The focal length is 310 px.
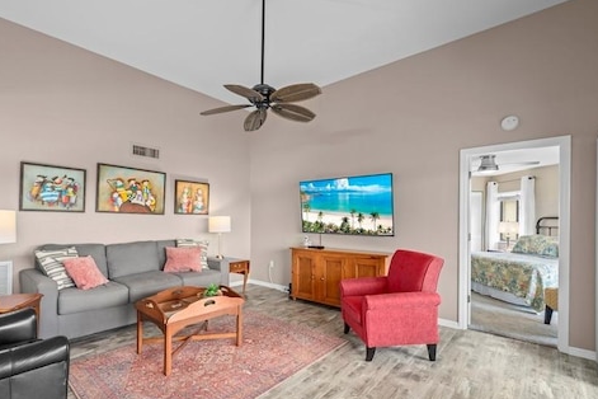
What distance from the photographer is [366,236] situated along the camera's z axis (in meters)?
4.61

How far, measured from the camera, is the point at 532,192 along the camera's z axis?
7.46 metres

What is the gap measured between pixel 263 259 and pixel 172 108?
117 inches

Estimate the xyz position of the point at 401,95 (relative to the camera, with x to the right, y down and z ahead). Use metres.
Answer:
(1.29, -1.33, 4.42)

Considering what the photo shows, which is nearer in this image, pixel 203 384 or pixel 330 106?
pixel 203 384

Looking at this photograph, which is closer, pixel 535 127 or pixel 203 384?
pixel 203 384

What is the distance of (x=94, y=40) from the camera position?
3584mm

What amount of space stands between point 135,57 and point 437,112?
12.8 ft

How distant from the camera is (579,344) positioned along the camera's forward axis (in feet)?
10.5

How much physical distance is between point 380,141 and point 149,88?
340 cm

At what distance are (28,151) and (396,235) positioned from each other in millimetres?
4596

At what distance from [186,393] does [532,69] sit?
4.41 metres

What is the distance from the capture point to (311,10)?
334cm

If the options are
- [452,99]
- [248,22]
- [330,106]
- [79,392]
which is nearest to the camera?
[79,392]

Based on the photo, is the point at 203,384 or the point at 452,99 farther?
the point at 452,99

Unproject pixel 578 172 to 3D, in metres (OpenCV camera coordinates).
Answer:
(2.56, -0.23, 3.33)

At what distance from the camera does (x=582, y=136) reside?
3.34 metres

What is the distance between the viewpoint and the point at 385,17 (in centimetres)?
353

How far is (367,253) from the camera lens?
167 inches

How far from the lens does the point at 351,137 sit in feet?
15.9

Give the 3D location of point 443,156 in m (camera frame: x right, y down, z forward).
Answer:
(1.69, -0.49, 4.07)

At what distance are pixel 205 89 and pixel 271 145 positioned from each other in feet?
4.81

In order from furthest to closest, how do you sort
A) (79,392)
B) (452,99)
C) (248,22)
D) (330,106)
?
(330,106) → (452,99) → (248,22) → (79,392)
